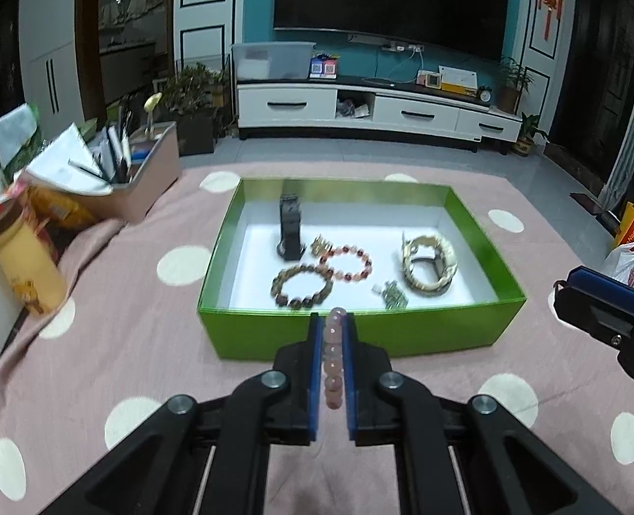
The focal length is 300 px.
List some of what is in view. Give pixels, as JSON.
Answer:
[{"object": "pink bead bracelet", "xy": [334, 360]}]

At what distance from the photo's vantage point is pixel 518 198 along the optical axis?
1.693 feet

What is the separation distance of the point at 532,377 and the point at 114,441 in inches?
15.75

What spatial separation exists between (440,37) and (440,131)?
71.5 centimetres

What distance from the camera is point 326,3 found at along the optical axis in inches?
55.55

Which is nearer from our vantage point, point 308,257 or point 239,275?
point 239,275

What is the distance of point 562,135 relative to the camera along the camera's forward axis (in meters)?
1.984

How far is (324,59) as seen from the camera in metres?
1.566

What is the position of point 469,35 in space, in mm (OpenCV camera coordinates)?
(1080, -1585, 1512)

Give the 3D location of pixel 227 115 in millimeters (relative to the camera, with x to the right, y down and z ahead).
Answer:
(-588, -909, 1731)

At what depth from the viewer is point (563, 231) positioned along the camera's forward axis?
48.69 inches

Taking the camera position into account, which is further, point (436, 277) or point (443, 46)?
point (443, 46)

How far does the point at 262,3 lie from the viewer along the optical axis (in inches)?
55.70

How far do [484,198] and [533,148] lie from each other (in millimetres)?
2584

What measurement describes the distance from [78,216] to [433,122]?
6.538 feet

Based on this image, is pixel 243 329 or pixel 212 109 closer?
pixel 243 329

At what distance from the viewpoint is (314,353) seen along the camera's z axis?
9.7 centimetres

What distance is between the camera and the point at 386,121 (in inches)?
68.96
